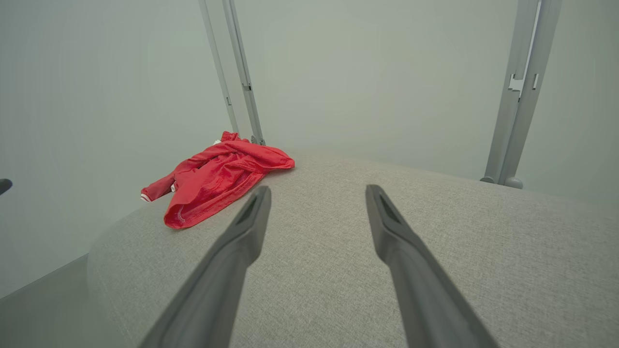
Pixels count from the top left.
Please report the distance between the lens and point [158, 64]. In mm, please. 845 millimeters
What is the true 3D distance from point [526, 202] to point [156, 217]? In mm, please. 600 millimeters
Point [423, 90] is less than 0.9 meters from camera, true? yes
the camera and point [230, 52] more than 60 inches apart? no
